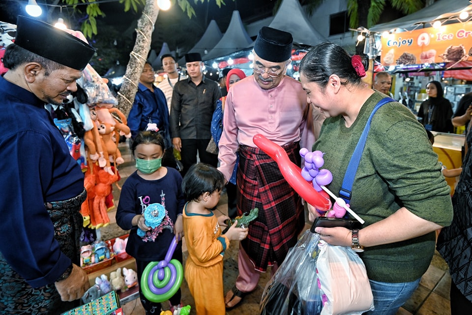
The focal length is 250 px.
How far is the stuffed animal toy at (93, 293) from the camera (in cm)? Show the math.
Endpoints: (81, 301), (102, 290)
Actual size ≈ 18.1 cm
Size in pixels = √((102 - 81)² + (301 - 290)²) = 24 px
Distance from the camera = focal length × actual size / size in pixels = 250 × 18.1 / 24 = 188.5 cm
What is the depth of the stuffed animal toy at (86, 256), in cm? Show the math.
Endpoints: (87, 244), (87, 265)
Actual size ≈ 20.4 cm
Size in pixels = 265 - 244 = 21 px
Distance from the camera = focal length × actual size / size in pixels = 250 × 20.4 / 21 = 242.9 cm
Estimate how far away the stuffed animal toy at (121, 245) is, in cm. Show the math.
Endpoints: (118, 237), (118, 253)
Actual size ≈ 17.2 cm
Size in pixels = 253 - 237 = 16 px
Distance from the camera = focal length × actual size / size in pixels = 250 × 17.2 / 16 = 268.8 cm
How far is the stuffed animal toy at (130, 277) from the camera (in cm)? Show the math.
Endpoints: (124, 267), (128, 288)
Actual size ≈ 19.2 cm
Size in pixels = √((128 - 124)² + (288 - 267)²) = 21 px
Distance from the camera = focal length × actual size / size in pixels = 250 × 19.2 / 21 = 228.6 cm
